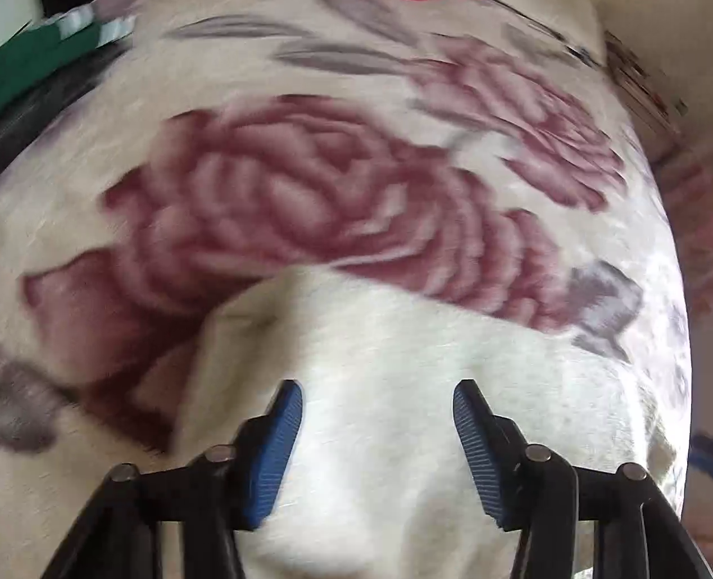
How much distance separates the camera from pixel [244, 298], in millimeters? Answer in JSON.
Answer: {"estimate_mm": 253}
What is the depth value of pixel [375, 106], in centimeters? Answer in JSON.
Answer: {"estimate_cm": 37.6}
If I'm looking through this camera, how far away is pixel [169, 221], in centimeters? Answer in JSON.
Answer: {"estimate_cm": 26.2}
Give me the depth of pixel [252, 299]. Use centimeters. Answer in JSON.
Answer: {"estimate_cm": 24.7}
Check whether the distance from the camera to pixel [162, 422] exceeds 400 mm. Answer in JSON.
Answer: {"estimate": false}
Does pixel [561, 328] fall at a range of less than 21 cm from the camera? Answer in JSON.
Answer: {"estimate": false}
